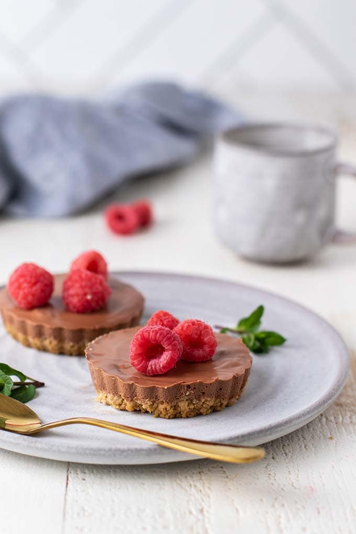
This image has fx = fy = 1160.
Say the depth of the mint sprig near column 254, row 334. 55.4 cm
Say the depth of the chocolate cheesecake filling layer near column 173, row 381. 48.2 cm
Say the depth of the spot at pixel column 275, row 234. 70.2 cm
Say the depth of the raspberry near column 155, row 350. 48.8 cm
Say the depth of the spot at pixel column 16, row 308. 56.5 cm
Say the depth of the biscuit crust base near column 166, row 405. 47.9 cm
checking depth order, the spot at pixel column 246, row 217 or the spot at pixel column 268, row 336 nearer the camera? the spot at pixel column 268, row 336
